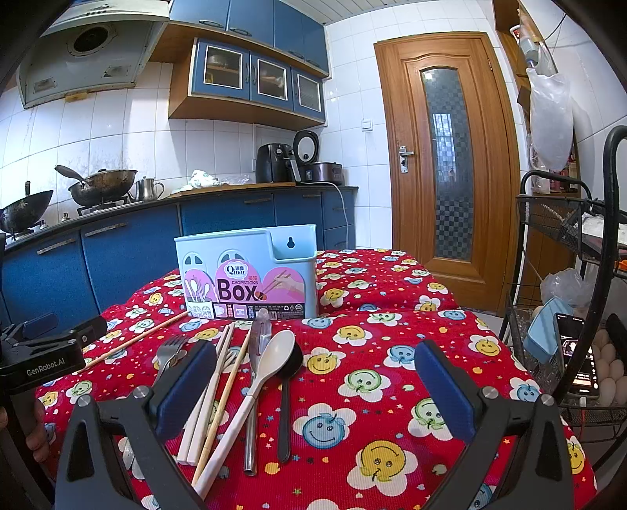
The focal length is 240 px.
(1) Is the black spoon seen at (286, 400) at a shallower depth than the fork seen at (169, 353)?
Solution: Yes.
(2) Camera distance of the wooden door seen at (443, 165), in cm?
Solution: 120.0 centimeters.
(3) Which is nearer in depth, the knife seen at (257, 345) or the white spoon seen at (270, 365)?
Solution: The white spoon.
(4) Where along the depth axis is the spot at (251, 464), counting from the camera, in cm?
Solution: 9.9 centimeters.
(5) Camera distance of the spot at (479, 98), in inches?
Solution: 35.1 inches.
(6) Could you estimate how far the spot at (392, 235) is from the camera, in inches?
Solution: 60.9 inches.
